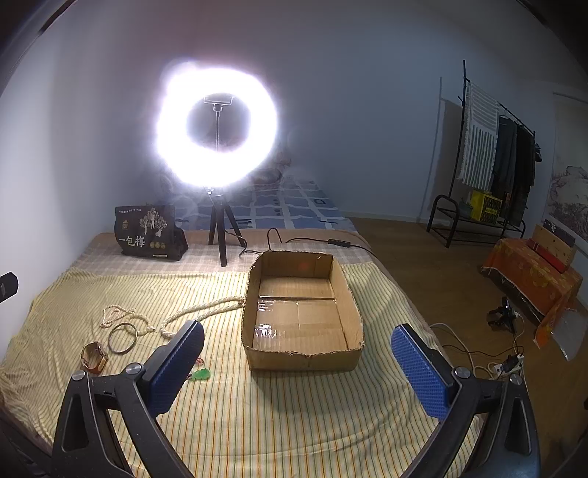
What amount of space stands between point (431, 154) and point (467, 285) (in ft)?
4.315

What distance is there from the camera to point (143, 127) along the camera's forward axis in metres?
0.819

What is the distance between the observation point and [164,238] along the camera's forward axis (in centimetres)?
52.0

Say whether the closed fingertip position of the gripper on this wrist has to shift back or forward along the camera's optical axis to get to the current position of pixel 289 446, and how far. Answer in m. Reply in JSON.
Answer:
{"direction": "forward", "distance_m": 0.073}

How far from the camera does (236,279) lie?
1.626 feet

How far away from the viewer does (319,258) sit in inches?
19.57

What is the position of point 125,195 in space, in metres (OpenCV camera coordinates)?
(-0.772, -0.271, 0.781)

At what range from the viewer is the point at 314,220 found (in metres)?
0.909

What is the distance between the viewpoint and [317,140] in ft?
5.329

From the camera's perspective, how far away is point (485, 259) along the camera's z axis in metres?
1.450

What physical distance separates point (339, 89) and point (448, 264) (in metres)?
1.565

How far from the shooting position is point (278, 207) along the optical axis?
103.7cm

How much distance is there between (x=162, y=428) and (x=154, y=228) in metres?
0.486

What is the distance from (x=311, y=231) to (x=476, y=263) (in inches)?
59.77

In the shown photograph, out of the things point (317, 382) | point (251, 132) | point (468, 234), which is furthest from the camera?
point (468, 234)

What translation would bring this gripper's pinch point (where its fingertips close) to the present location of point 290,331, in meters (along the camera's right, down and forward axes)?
(-0.011, 0.092, 0.241)

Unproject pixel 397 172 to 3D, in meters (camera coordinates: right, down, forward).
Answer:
(0.918, -0.754, 1.813)

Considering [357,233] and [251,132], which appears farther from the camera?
[357,233]

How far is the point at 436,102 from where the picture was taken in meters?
1.451

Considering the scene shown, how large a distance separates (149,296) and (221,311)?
0.579ft

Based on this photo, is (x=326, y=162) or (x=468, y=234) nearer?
(x=326, y=162)

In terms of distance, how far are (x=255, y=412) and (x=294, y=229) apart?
2.005 ft

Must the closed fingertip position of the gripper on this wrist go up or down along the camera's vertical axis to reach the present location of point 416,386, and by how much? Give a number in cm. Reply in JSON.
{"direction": "down", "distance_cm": 1.8}

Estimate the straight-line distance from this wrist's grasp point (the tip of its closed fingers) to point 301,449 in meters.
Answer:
0.212

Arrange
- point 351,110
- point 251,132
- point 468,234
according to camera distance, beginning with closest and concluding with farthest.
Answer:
point 251,132 < point 351,110 < point 468,234

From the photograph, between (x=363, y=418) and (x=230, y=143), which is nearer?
(x=363, y=418)

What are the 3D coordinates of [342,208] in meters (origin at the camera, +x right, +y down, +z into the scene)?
(0.409, -0.415, 1.944)
